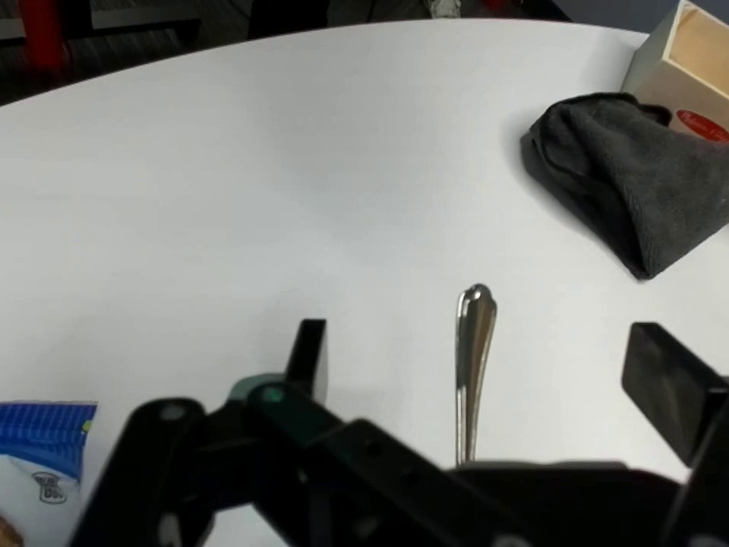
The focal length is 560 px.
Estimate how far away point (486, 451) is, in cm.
28.2
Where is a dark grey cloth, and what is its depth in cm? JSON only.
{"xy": [657, 183], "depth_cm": 37.4}
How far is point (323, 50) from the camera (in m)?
0.403
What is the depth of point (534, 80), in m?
0.472
